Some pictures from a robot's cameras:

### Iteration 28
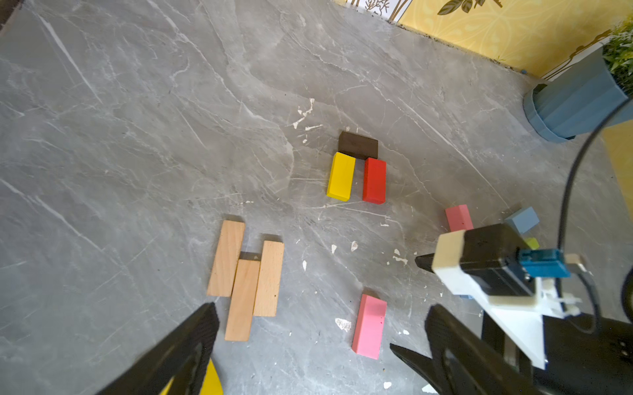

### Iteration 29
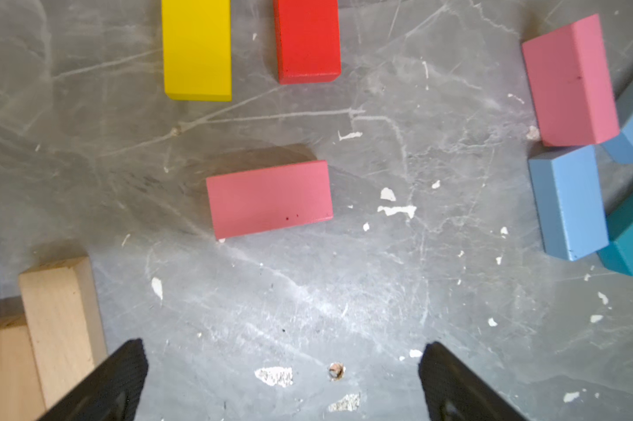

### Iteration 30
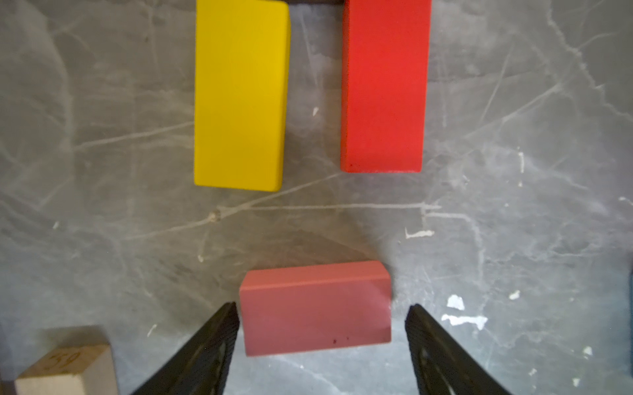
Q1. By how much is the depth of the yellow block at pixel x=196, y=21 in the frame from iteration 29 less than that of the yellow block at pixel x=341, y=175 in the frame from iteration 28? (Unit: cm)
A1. 17.5

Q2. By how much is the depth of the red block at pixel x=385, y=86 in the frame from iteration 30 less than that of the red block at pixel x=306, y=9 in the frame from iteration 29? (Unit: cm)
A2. 6.0

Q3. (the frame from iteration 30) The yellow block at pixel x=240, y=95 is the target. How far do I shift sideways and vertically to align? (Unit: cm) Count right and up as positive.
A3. [-2.7, 8.1]

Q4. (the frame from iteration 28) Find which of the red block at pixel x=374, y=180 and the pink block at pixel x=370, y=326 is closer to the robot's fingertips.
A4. pink block

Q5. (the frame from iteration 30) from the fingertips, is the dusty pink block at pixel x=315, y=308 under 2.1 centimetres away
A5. Yes

